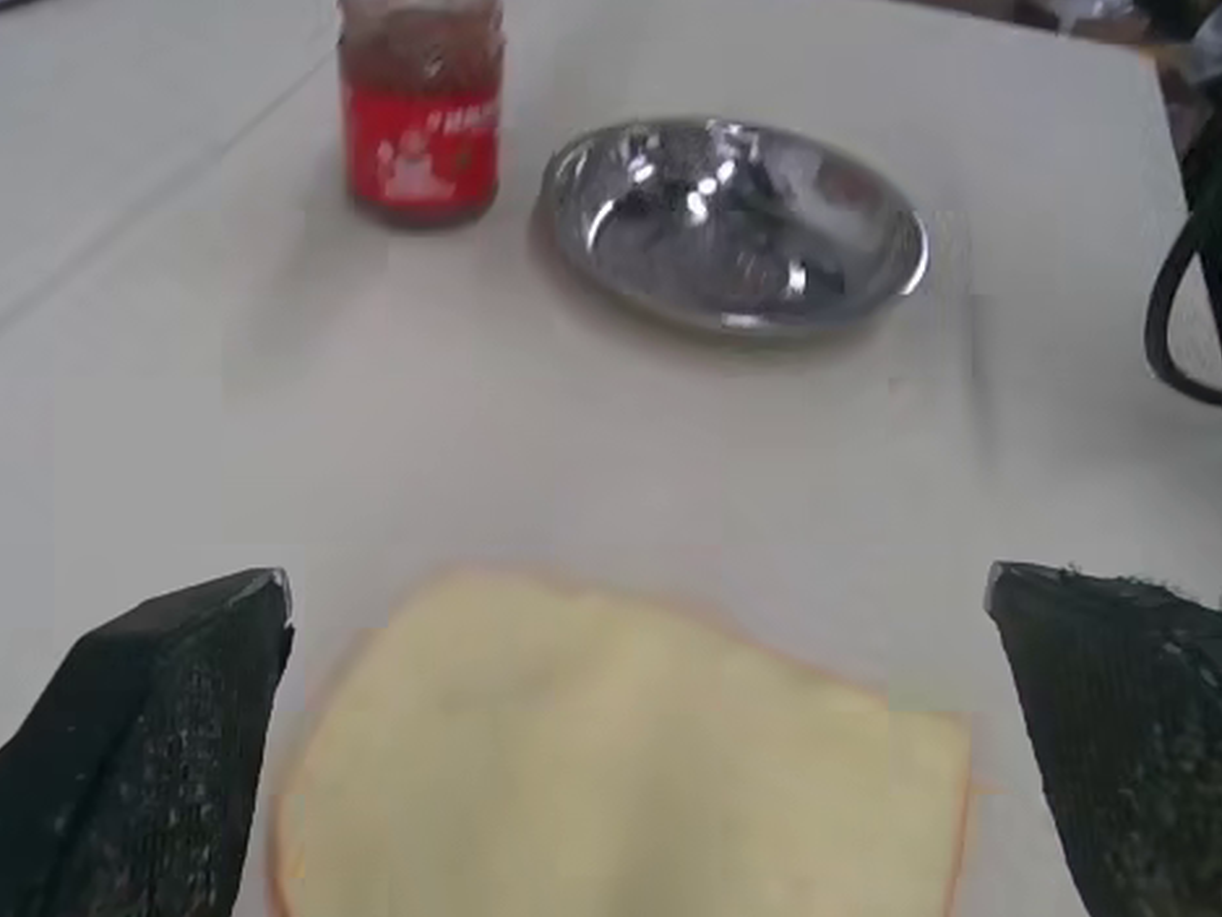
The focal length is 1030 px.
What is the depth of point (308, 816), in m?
0.211
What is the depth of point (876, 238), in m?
0.377
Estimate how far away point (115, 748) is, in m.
0.065
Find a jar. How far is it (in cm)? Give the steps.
Location: (418, 19)
Edges: (342, 93), (498, 93)
Size in the image = 498 - 342 = 156 px
Real size ≈ 5.3 cm
Depth = focal length * real size / size in the image = 1030 * 5.3 / 156 = 35.0 cm
